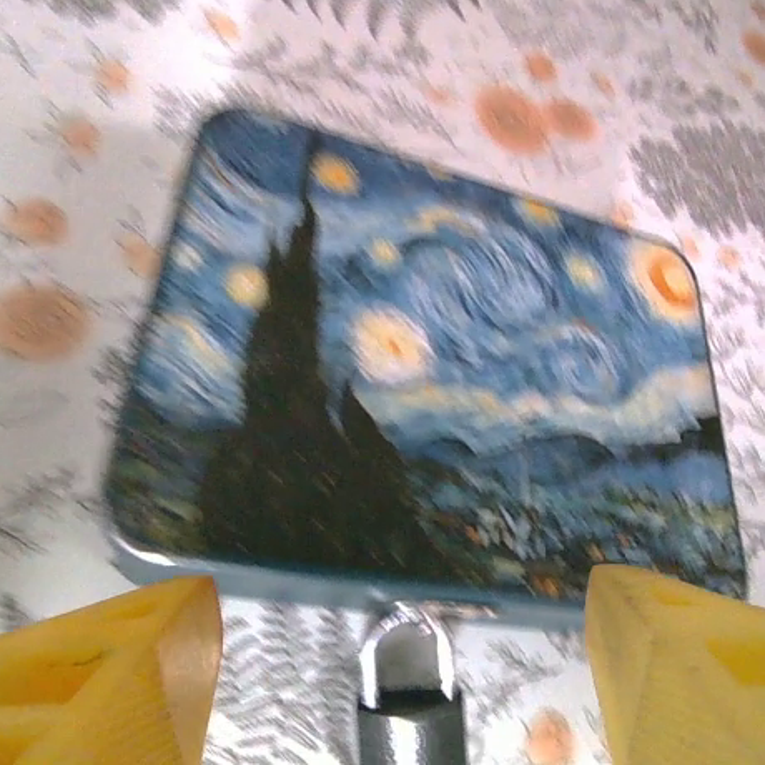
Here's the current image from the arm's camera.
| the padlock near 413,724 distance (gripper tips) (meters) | 0.107 |
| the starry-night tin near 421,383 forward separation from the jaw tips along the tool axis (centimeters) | 8.1 |
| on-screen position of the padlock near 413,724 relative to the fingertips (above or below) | below |
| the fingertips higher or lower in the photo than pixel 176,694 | higher |
